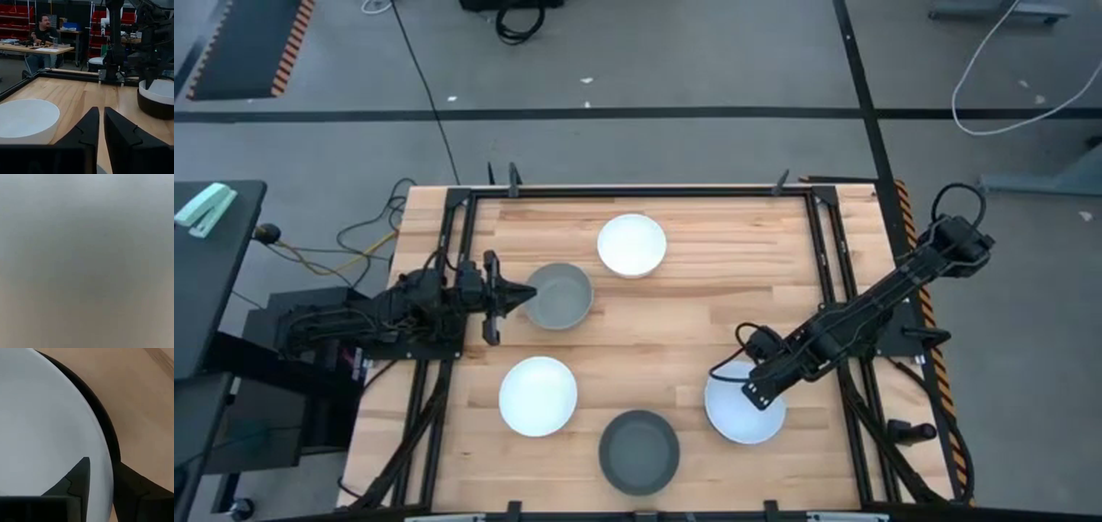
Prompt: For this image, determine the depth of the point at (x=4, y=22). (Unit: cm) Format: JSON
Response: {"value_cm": 467}

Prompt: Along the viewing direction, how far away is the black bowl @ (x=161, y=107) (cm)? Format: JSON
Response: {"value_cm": 46}

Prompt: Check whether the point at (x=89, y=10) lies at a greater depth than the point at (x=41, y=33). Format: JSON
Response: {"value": true}

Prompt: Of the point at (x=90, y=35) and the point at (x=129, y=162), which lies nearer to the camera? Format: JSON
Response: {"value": "point at (x=129, y=162)"}

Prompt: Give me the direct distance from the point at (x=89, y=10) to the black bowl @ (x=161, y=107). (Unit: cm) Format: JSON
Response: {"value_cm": 434}

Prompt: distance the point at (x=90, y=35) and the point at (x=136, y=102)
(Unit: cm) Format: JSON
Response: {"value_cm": 405}

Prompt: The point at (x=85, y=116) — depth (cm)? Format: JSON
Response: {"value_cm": 9}

